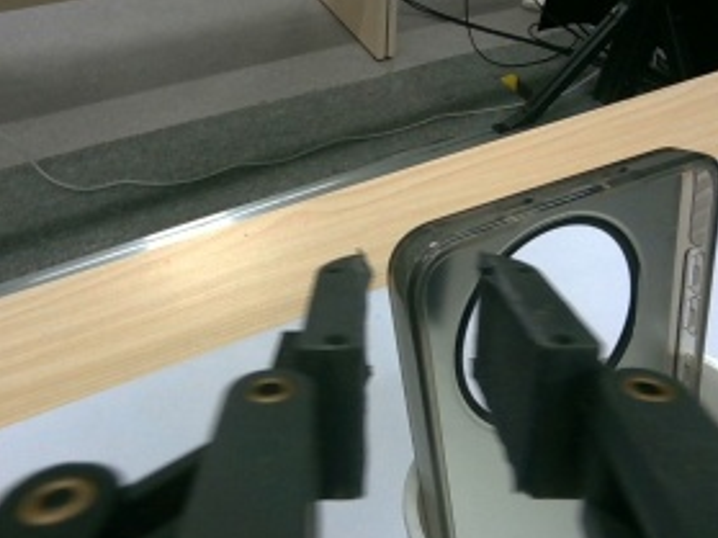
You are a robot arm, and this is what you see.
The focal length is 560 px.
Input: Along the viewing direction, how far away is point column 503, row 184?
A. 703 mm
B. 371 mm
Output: B
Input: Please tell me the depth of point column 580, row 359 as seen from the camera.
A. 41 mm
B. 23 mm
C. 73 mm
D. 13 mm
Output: C
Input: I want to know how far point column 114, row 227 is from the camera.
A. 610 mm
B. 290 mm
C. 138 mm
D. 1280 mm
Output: D
